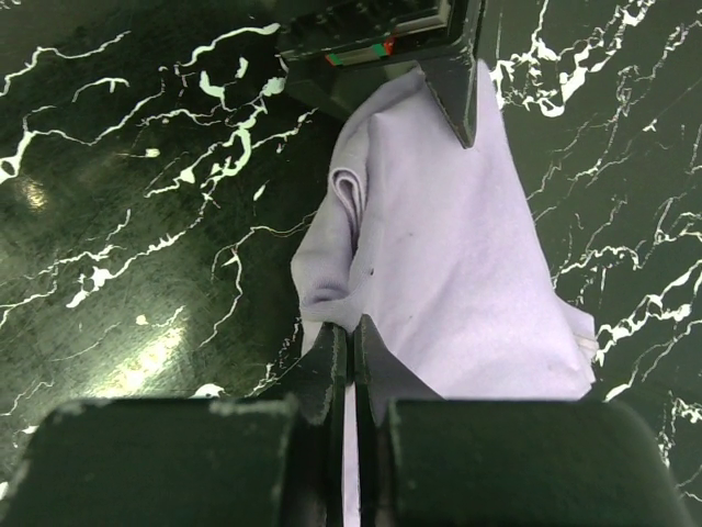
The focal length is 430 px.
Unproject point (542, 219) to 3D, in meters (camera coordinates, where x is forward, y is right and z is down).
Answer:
(0.311, 0.136, -0.036)

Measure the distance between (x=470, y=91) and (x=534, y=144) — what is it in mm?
139

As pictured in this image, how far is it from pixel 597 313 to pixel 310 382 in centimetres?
31.9

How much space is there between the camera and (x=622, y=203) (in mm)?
335

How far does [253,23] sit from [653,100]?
1.010ft

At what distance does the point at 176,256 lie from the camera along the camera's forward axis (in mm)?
236

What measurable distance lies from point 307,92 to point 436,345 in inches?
6.27

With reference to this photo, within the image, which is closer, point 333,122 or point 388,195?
point 388,195

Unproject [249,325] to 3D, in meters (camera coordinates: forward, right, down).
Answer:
(0.252, -0.062, 0.034)

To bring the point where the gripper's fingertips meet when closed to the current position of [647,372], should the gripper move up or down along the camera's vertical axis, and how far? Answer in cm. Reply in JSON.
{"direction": "down", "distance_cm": 6.9}

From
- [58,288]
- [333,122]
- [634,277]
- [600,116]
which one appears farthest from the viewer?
[634,277]

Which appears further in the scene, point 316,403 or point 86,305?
point 86,305

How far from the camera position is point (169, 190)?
0.762ft

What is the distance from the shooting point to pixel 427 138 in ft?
0.786

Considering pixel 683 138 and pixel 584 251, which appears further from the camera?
pixel 683 138

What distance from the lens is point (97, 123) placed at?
8.61 inches

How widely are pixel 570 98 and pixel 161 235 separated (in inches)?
11.57

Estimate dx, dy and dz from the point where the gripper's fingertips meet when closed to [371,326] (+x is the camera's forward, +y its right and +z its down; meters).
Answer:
(-0.020, 0.007, -0.002)

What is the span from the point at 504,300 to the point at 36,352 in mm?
266

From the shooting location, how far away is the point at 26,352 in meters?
0.218

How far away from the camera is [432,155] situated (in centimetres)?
24.2

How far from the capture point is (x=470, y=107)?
0.671 feet

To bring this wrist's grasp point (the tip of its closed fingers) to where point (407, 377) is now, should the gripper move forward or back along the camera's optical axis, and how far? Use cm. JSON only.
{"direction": "back", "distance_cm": 5.8}

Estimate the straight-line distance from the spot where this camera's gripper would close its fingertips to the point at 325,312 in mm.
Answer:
10

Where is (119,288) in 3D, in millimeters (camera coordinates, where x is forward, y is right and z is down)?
(228, -127, 11)

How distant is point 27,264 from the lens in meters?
0.214

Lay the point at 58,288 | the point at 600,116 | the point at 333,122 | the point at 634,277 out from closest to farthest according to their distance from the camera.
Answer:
the point at 58,288, the point at 333,122, the point at 600,116, the point at 634,277
